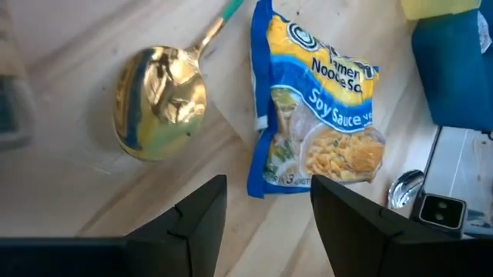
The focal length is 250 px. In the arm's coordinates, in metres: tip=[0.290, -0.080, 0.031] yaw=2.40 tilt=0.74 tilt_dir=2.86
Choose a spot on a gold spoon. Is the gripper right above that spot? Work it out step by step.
Gold spoon: at (158, 100)
Spot straight below the gripper: (216, 171)
Offset right in the picture ≈ -0.041 m
Offset up in the picture ≈ 0.036 m
Picture right, in the arm's axes = (cos(yaw), sin(yaw)) = (cos(2.40), sin(2.40)) = (-0.737, 0.675)
Picture up, in the arm's axes = (-sin(yaw), cos(yaw)) = (-0.675, -0.737)
Move = offset right × picture right + offset up × picture up = -0.041 × (-0.737, 0.675) + 0.036 × (-0.675, -0.737) = (0.006, -0.054) m
Target = tip + move = (0.290, -0.080) + (0.006, -0.054) = (0.296, -0.134) m
Distance to move = √(0.006² + (-0.054)²) = 0.054 m
Lined up (within 0.02 m)? 0.054 ≥ 0.02, so no
